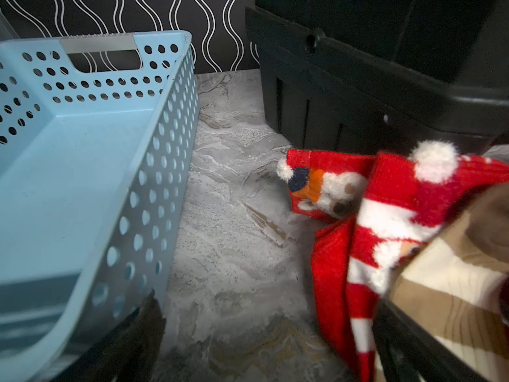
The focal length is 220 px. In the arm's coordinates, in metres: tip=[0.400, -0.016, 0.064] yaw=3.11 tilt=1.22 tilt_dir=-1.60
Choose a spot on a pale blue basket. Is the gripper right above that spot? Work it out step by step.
Pale blue basket: at (60, 172)
Going straight down, the gripper lands at: (270, 340)
Offset right in the image ≈ -0.216 m
Offset up in the image ≈ 0.138 m
Image right, in the arm's axes = (cos(yaw), sin(yaw)) = (cos(3.11), sin(3.11)) = (-1.000, 0.032)
Image up, in the arm's axes = (-sin(yaw), cos(yaw)) = (-0.032, -1.000)
Move = offset right × image right + offset up × image up = -0.216 × (-1.000, 0.032) + 0.138 × (-0.032, -1.000) = (0.212, -0.145) m
New position = tip + move = (0.400, -0.016) + (0.212, -0.145) = (0.612, -0.161) m
Distance to move = √(0.212² + (-0.145)²) = 0.257 m
Lined up (within 0.02 m)? 0.257 ≥ 0.02, so no
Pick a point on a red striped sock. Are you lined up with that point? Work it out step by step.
Red striped sock: at (384, 219)
Going straight down, the gripper lands at: (270, 340)
Offset right in the image ≈ 0.057 m
Offset up in the image ≈ 0.035 m
Image right, in the arm's axes = (cos(yaw), sin(yaw)) = (cos(3.11), sin(3.11)) = (-1.000, 0.032)
Image up, in the arm's axes = (-sin(yaw), cos(yaw)) = (-0.032, -1.000)
Move = offset right × image right + offset up × image up = 0.057 × (-1.000, 0.032) + 0.035 × (-0.032, -1.000) = (-0.058, -0.033) m
New position = tip + move = (0.400, -0.016) + (-0.058, -0.033) = (0.342, -0.049) m
Distance to move = √((-0.058)² + (-0.033)²) = 0.067 m
Lined up (within 0.02 m)? 0.067 ≥ 0.02, so no
